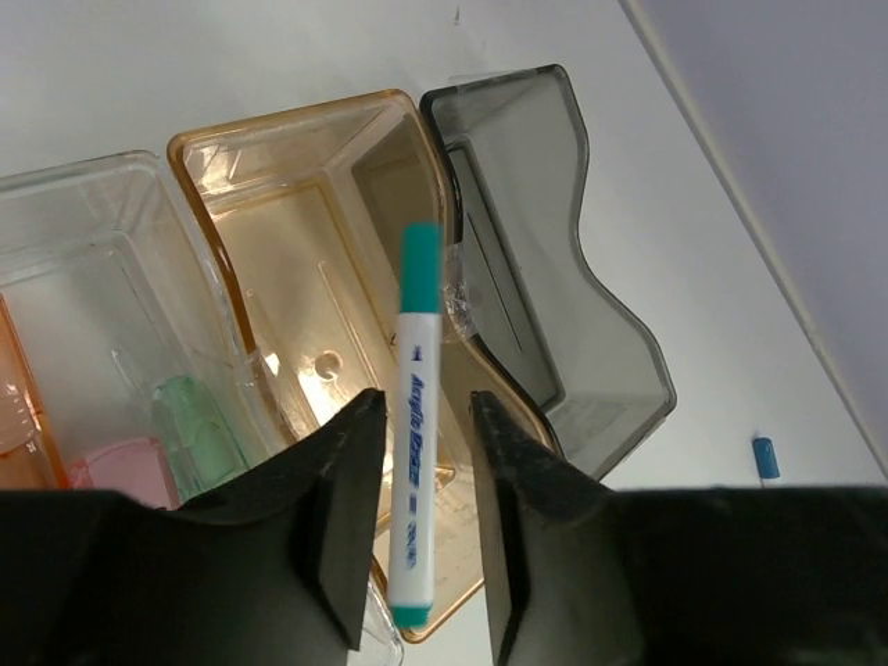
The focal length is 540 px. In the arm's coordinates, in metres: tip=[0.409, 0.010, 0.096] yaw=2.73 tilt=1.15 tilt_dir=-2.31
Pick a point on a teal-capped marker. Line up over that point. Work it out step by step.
Teal-capped marker: pixel (411, 537)
Going straight down, the gripper lands at: (313, 408)
Error right in the image ≈ -0.016 m (measured in the arm's xy plane; from this camera angle, the point appears right of the landing spot)
Error up in the image ≈ -0.031 m
Image right, in the arm's axes = (cos(yaw), sin(yaw)) = (cos(2.73), sin(2.73)) = (-0.916, 0.400)
Image up, in the arm's axes = (-sin(yaw), cos(yaw)) = (-0.400, -0.916)
Move = error right * image right + error up * image up = -0.016 * (-0.916, 0.400) + (-0.031) * (-0.400, -0.916) = (0.027, 0.022) m
New position = tip + move = (0.409, 0.010) + (0.027, 0.022) = (0.436, 0.032) m
Length of the move = sqrt(0.027^2 + 0.022^2) = 0.035 m
Lined up before the move (within 0.02 m)? 0.035 >= 0.02, so no
